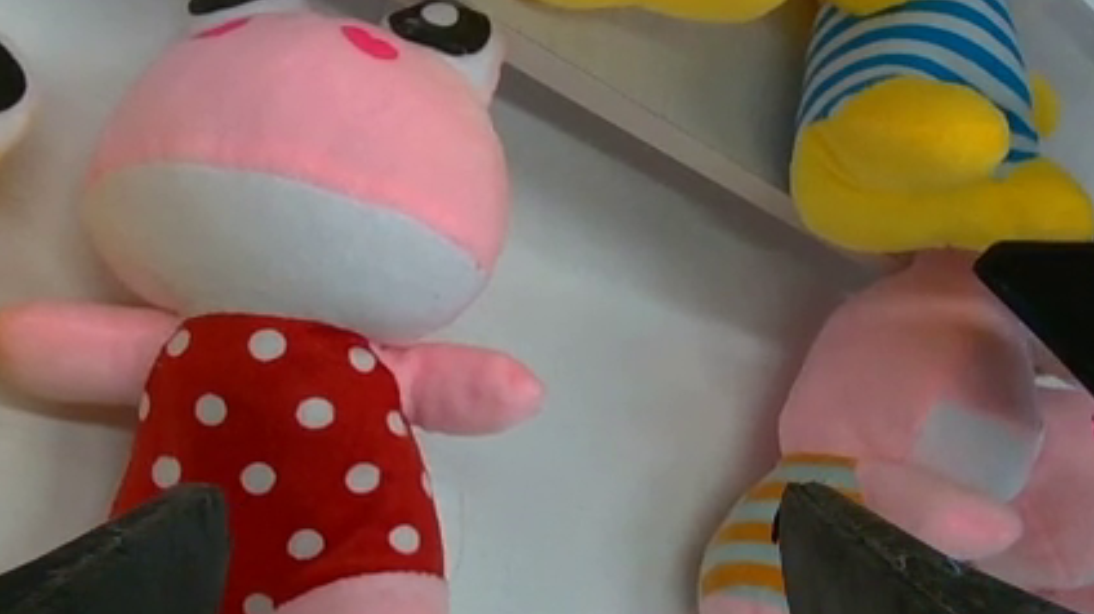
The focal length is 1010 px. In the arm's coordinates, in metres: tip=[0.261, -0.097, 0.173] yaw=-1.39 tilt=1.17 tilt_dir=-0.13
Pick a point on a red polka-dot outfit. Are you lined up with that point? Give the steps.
Red polka-dot outfit: pixel (279, 411)
Spot straight below the gripper: (253, 532)
Gap right in the picture ≈ 0.003 m
Gap up in the picture ≈ 0.028 m
Picture right, in the arm's axes = (cos(yaw), sin(yaw)) = (cos(-1.39), sin(-1.39)) = (0.180, -0.984)
Picture up, in the arm's axes = (-sin(yaw), cos(yaw)) = (0.984, 0.180)
Move = gap right × picture right + gap up × picture up = 0.003 × (0.180, -0.984) + 0.028 × (0.984, 0.180) = (0.028, 0.002) m
New position = tip + move = (0.261, -0.097) + (0.028, 0.002) = (0.289, -0.095) m
Distance to move = √(0.028² + 0.002²) = 0.028 m
Lined up (within 0.02 m)? 0.028 ≥ 0.02, so no
